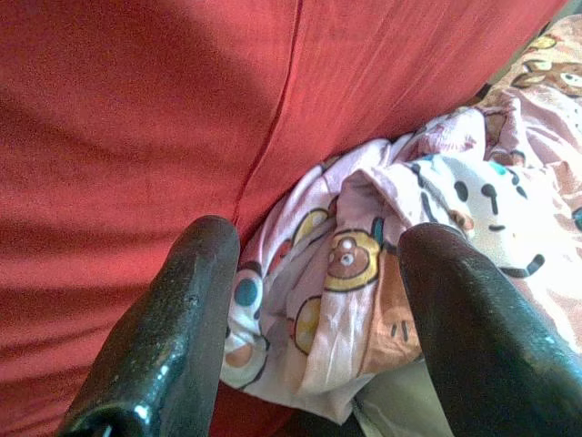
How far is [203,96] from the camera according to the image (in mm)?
164

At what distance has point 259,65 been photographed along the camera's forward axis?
171 mm

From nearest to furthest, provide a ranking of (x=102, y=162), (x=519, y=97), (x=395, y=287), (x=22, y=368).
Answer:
1. (x=102, y=162)
2. (x=22, y=368)
3. (x=395, y=287)
4. (x=519, y=97)

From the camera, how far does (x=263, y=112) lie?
0.207 metres

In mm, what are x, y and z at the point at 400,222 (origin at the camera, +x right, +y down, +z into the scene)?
(117, 4, 388)

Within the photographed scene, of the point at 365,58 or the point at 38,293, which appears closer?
the point at 38,293

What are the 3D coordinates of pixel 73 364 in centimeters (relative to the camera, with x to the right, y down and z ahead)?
(-15.9, 10.7, 26.7)

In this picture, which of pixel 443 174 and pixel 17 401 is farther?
pixel 443 174

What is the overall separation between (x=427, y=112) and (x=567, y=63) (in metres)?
0.555

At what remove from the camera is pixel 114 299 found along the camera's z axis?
0.815 ft

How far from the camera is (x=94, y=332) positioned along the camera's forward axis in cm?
26.3

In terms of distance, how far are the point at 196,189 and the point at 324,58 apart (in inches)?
4.42

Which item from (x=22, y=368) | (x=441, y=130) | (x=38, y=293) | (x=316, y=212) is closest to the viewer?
(x=38, y=293)

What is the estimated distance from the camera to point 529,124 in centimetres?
64.2

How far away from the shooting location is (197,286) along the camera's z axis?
0.222 ft

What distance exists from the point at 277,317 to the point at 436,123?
1.293 feet

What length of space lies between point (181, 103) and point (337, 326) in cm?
25.7

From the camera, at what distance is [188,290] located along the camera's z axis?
6.6cm

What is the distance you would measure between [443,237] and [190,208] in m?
0.188

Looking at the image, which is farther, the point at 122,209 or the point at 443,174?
the point at 443,174

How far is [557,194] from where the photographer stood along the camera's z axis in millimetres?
466

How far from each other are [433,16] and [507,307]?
0.994 ft

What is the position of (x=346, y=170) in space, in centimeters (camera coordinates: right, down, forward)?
(7.0, -6.0, 45.4)
